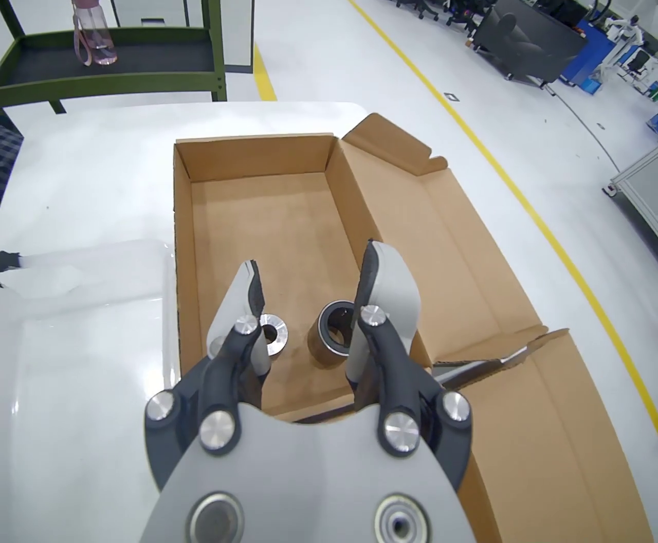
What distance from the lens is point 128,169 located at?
34.8cm

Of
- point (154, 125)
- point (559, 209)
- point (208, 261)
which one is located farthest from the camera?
point (559, 209)

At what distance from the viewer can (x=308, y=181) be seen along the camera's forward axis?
0.385 m

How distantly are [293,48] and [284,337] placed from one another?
2.384 m

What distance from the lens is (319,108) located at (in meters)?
0.478

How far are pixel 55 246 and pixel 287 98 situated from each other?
1580 mm

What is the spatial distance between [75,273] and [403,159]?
17.85 inches

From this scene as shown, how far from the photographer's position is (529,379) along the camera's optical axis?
29.1cm

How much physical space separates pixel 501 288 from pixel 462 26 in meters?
4.877

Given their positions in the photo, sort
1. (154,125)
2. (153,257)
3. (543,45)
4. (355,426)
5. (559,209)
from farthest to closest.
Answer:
(543,45)
(559,209)
(154,125)
(153,257)
(355,426)

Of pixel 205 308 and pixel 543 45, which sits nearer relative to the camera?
pixel 205 308

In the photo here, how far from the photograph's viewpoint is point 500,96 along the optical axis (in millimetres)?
2363

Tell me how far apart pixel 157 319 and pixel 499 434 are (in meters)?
0.370

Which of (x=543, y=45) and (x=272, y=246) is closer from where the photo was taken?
(x=272, y=246)

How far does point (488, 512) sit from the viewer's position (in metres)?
0.180

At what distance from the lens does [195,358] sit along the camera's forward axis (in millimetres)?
224

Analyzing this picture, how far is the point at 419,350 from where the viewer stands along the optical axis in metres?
0.235

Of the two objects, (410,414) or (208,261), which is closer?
(410,414)

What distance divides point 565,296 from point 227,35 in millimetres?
2502

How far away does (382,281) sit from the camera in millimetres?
100

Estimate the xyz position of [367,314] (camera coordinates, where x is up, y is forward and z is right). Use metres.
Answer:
(-0.019, 0.089, 0.017)

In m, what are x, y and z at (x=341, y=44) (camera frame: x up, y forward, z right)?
(1.918, 2.069, 0.196)

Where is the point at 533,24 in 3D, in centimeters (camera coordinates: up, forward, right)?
(254.4, 226.9, 231.2)
